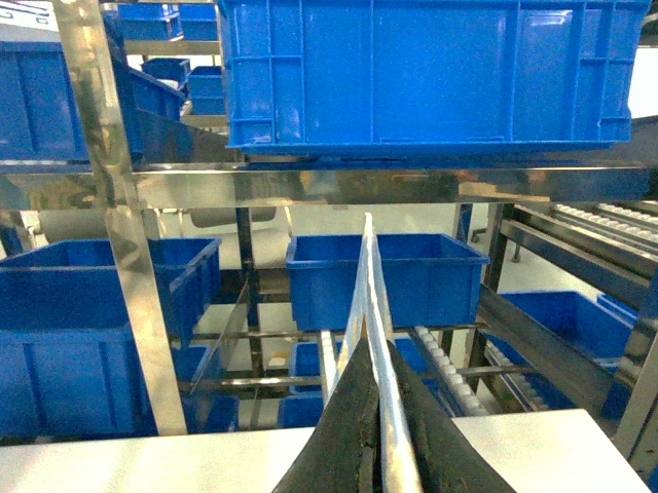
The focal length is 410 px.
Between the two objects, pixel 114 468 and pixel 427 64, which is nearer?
pixel 427 64

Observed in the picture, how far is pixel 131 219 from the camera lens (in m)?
0.406

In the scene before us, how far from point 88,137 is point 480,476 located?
0.422 meters

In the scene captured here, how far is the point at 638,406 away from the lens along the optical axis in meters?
0.590

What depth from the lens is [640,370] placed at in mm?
565

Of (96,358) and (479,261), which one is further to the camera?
(479,261)

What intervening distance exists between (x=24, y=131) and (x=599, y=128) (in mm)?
784

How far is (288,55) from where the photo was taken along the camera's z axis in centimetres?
36.7

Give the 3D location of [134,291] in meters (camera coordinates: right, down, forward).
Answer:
(-0.218, 0.037, 0.438)

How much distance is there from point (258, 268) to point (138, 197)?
833 mm

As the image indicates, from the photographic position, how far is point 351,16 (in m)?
0.367

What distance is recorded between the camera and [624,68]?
402 mm

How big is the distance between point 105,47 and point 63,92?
362 mm

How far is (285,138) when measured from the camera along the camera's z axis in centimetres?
38.7

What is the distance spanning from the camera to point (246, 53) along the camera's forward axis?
36.9 centimetres

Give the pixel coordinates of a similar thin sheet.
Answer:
(369,298)

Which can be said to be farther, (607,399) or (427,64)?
(607,399)

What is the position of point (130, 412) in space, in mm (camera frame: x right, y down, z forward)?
(-300, 225, 590)
